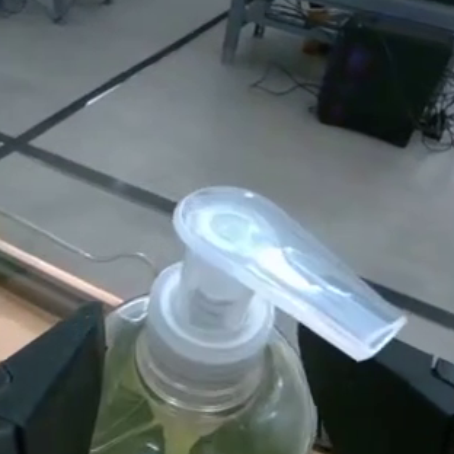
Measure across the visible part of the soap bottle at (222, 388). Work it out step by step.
Physical size: about 5.5 cm
Opposite edges: (113, 313), (309, 449)
Size in the image = sqrt((309 - 113)^2 + (449 - 313)^2) = 239 px
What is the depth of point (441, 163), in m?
2.220
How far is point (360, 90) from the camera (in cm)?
221.1
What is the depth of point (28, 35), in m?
2.915
